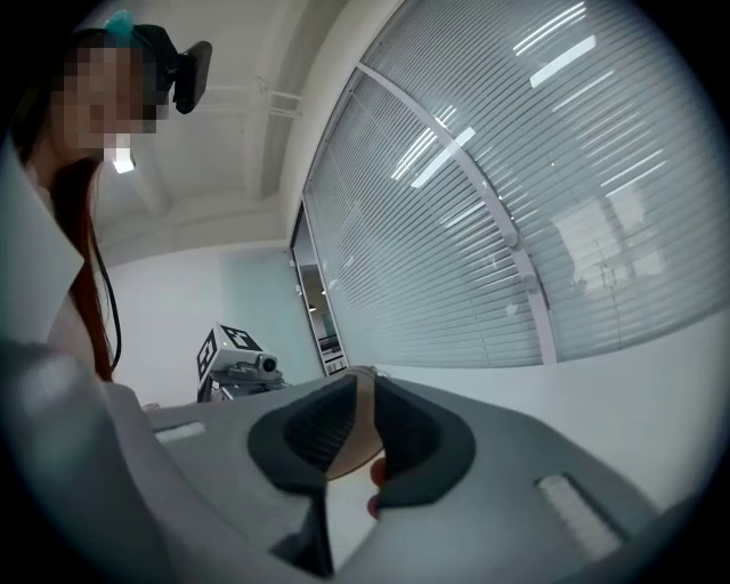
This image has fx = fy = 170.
**Which is closest to the camera between the spot at pixel 339,151 and the spot at pixel 288,301?**
spot at pixel 339,151

**Say the depth of the spot at pixel 404,288. I need it in m. Round it. Digits only.**
0.7

**Distance of the spot at pixel 298,160 from camera < 0.84 m? Write 1 for yes and 0 for no.**
0

**Please verify whether the lens is less than 1 m from the spot at pixel 261,337. Write 1 for yes and 0 for no.**
0

**Compute the depth of the spot at pixel 331,288 in camera coordinates. I need it in m. Round it. Digits only.**
1.2

**How far away from the viewer does the spot at pixel 335,278 sit? I need it in m. Round it. Digits only.**
1.2

**I need the actual distance from the spot at pixel 298,160 to the spot at pixel 261,337, not the on-screen one. I need it in m. Round it. Digits only.**
2.0

